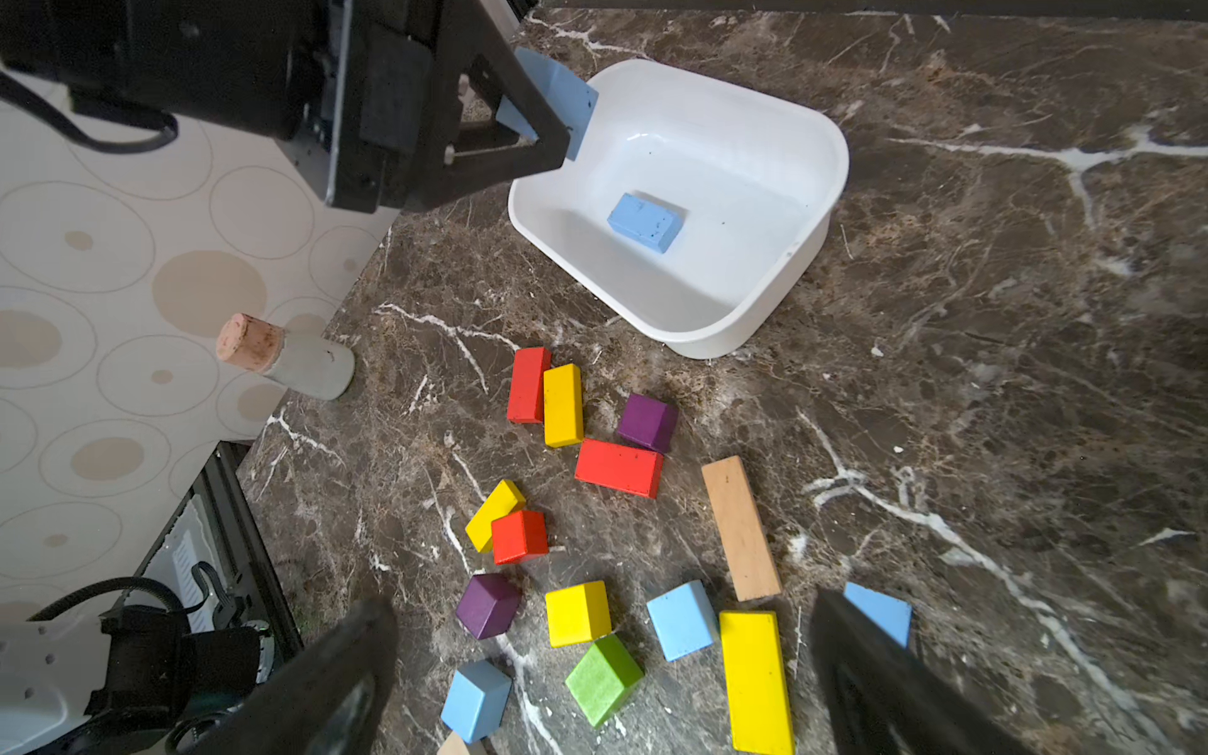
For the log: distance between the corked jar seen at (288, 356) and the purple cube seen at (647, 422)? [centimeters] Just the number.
39.4
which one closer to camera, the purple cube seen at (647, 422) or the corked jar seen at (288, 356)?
purple cube
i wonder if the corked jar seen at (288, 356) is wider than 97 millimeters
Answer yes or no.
no
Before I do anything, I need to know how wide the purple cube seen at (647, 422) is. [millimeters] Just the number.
37
